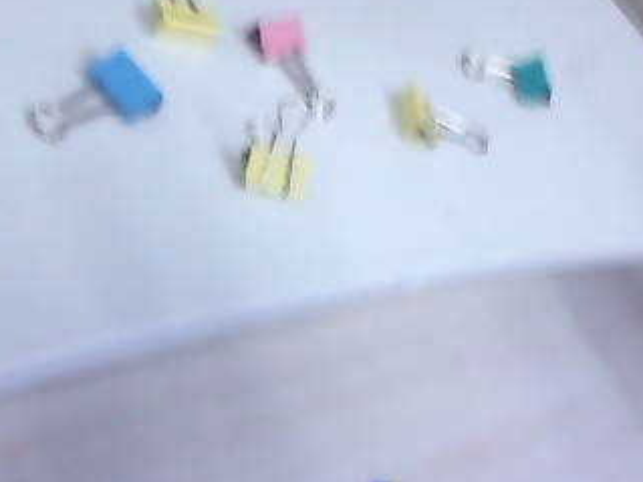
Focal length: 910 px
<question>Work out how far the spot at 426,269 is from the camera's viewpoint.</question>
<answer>Approx. 14.1 inches</answer>
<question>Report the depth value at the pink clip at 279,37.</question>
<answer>Approx. 14.9 inches</answer>
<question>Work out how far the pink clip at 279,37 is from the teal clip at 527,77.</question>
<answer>Approx. 5.8 inches</answer>
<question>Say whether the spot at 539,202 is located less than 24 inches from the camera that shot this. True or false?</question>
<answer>True</answer>
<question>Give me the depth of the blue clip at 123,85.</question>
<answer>Approx. 12.5 inches</answer>
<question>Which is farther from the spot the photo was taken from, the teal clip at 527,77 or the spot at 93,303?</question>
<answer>The teal clip at 527,77</answer>
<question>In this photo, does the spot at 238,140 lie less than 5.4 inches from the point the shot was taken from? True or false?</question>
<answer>False</answer>
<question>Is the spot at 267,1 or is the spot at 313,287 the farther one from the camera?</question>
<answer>The spot at 267,1</answer>
